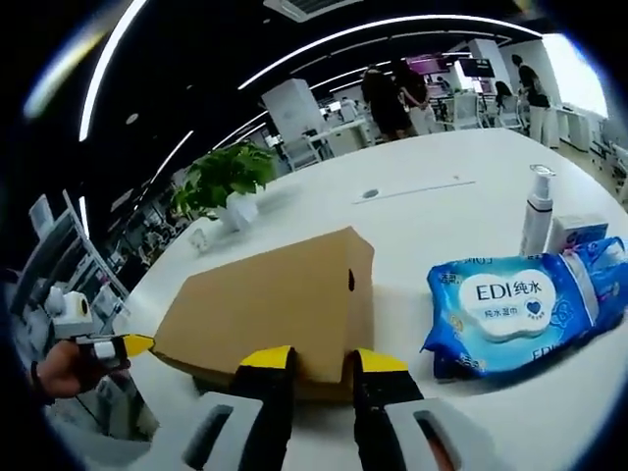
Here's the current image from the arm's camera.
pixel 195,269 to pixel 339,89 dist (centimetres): 636.7
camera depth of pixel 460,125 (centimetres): 163.3
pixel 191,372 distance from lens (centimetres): 17.0
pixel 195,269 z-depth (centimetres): 59.8
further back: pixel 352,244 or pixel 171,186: pixel 171,186
